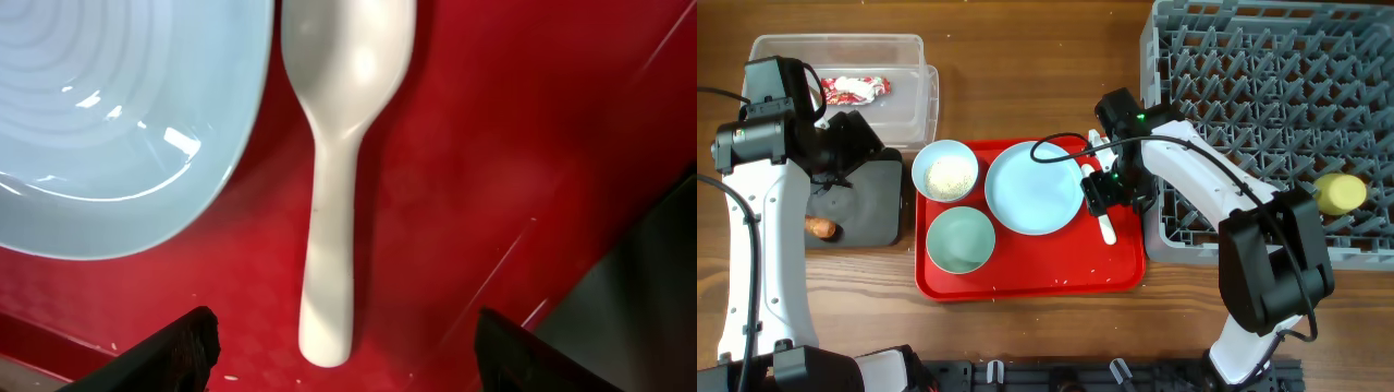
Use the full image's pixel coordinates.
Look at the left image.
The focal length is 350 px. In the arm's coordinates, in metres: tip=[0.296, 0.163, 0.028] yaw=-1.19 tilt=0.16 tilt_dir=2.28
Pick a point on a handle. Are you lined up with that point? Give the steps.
Handle: at (329, 261)
Where the gripper would land: (361, 244)
Error right in the picture ≈ -0.010 m
Error up in the picture ≈ -0.003 m
Picture right, in the arm's axes = (cos(yaw), sin(yaw)) = (cos(-1.19), sin(-1.19)) = (0.372, -0.928)
Picture up, in the arm's axes = (-sin(yaw), cos(yaw)) = (0.928, 0.372)
Move = error right × picture right + error up × picture up = -0.010 × (0.372, -0.928) + (-0.003) × (0.928, 0.372) = (-0.007, 0.008) m
Target = tip + move = (0.296, 0.163) + (-0.007, 0.008) = (0.289, 0.171) m
Distance to move = √((-0.007)² + 0.008²) = 0.011 m
Lined up (within 0.02 m)? 0.011 < 0.02, so yes
